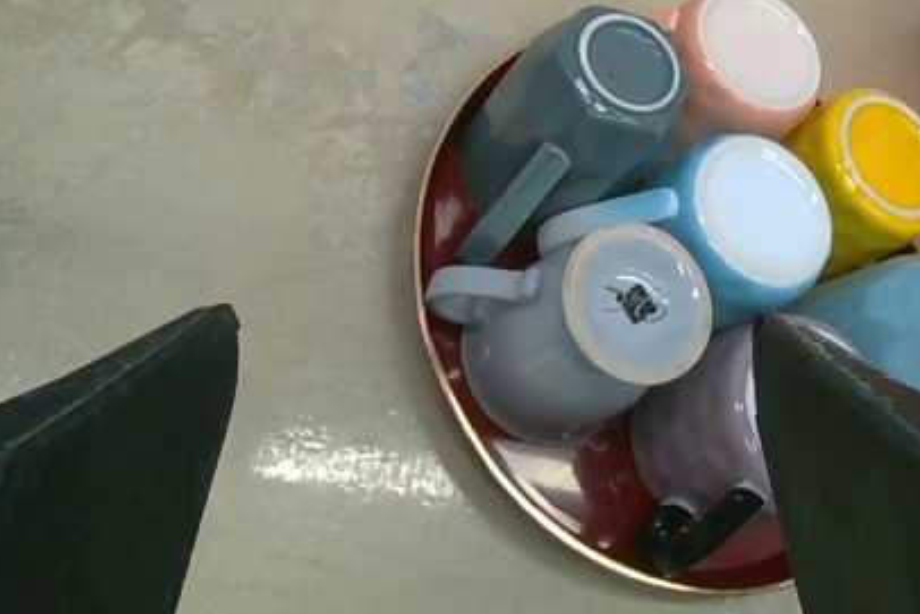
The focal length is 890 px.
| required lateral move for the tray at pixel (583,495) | right |
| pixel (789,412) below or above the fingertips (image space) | below |
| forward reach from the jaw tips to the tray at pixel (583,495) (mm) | 85 |
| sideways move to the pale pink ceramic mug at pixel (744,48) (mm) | 109 right |
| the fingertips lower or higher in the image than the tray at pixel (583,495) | higher |
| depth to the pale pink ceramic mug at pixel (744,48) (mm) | 430 |
